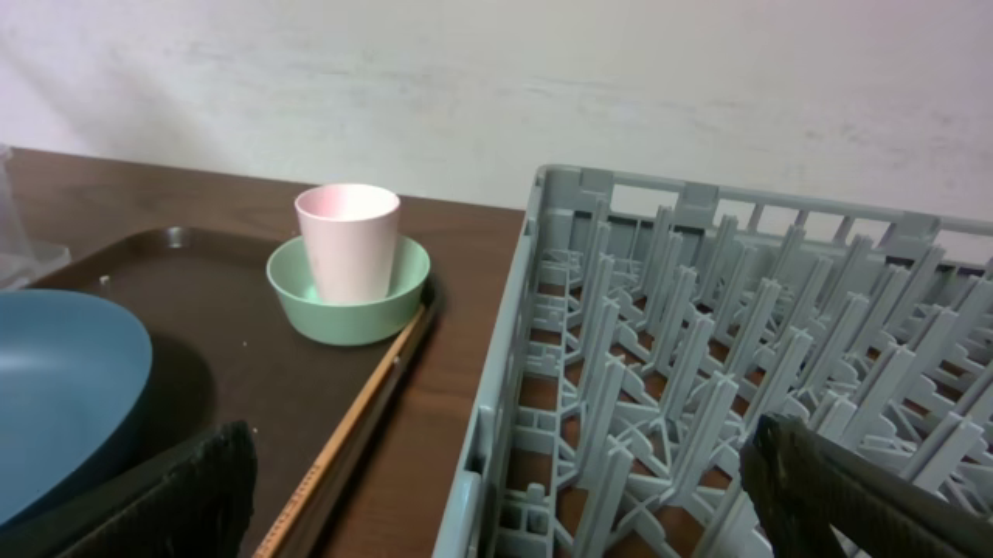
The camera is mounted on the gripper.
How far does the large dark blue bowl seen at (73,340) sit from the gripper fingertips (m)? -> 0.345
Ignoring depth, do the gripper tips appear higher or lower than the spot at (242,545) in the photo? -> higher
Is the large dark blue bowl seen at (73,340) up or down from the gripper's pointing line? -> down
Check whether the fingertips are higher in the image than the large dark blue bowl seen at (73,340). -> no
